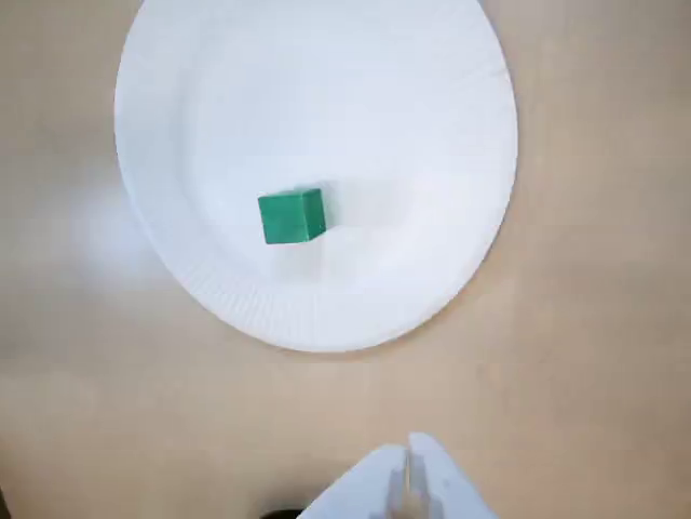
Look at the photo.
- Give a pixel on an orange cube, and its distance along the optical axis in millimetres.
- I don't see an orange cube.
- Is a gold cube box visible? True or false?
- false
- depth of the spot at pixel (614,245)
- roughly 159 mm
- Where in the image do you see a cube, and how far from the camera (in millimetres)?
- (292,217), 174 mm
- Report the depth value at the dish seen at (410,130).
- roughly 163 mm
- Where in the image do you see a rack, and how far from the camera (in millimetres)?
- No rack in view, so I can't say.
- Report the point-to-point distance between the spot at pixel (303,22) and the spot at pixel (383,114).
- roughly 51 mm
